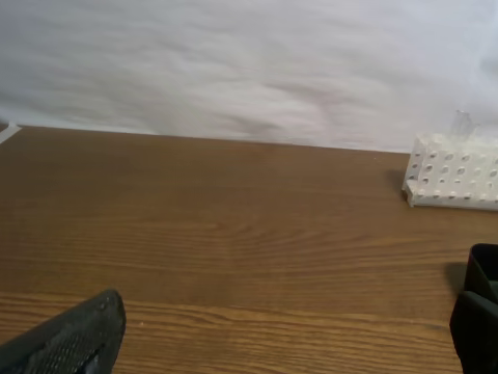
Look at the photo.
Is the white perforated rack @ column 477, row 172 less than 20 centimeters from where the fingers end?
No

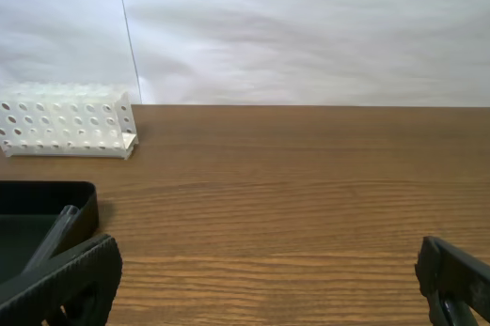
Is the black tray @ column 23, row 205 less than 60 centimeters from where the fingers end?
Yes

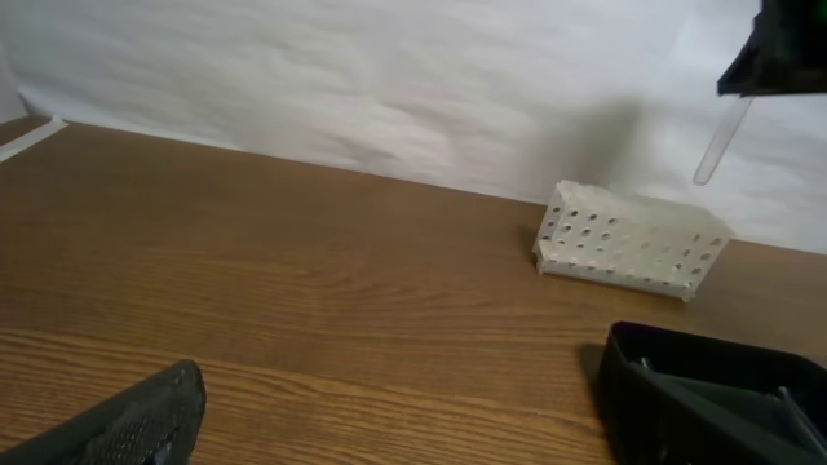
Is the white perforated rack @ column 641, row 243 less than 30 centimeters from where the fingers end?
No

